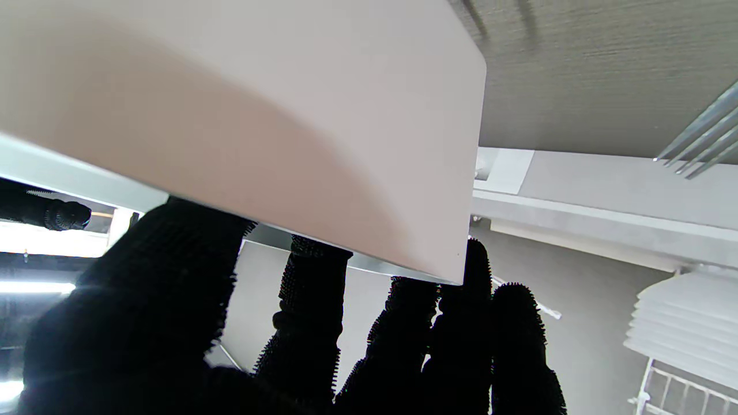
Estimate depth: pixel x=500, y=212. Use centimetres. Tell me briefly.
Looks like 35.7 cm.
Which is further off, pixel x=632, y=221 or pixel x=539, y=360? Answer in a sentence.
Pixel x=632, y=221 is further away.
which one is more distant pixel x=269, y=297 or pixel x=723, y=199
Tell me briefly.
pixel x=269, y=297
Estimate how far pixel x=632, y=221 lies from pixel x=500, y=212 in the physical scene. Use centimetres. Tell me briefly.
Close to 11.6 cm.
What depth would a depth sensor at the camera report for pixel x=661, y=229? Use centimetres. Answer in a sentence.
The depth is 27.0 cm.
